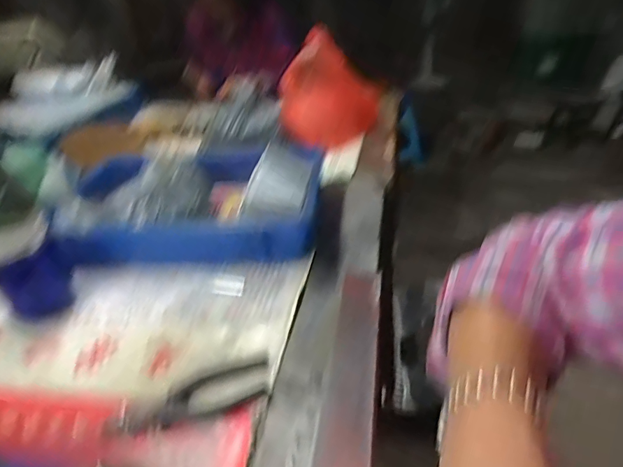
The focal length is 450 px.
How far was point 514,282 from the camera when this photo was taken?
11.35 inches

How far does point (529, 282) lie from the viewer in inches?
11.39

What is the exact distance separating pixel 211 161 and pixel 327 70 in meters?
0.394

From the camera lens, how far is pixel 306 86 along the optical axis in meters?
1.194

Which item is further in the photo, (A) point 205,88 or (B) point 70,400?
(A) point 205,88

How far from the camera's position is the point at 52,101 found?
1.122 meters

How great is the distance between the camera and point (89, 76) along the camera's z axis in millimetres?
1177

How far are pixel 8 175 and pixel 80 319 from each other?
35.7 centimetres

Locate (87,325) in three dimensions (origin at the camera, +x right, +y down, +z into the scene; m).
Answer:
(-0.282, 0.116, 0.569)

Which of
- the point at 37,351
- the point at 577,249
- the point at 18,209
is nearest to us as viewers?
the point at 577,249

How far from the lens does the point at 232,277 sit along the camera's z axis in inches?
24.19

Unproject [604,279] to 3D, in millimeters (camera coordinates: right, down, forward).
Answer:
(170, 27, 263)

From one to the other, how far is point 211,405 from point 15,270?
30.4 centimetres

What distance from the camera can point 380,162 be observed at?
90.2cm

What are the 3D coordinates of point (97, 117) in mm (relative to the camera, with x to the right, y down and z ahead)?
(-563, -305, 1190)

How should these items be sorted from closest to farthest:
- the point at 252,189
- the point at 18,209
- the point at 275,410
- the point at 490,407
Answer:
the point at 490,407 < the point at 275,410 < the point at 252,189 < the point at 18,209

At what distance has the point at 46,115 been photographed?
3.731 ft

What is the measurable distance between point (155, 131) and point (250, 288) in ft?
2.337

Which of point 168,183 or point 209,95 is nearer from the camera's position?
point 168,183

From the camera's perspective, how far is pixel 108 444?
41.3cm

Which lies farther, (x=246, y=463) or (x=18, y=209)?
(x=18, y=209)

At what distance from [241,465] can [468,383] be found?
0.251 metres

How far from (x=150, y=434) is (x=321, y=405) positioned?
0.162 metres
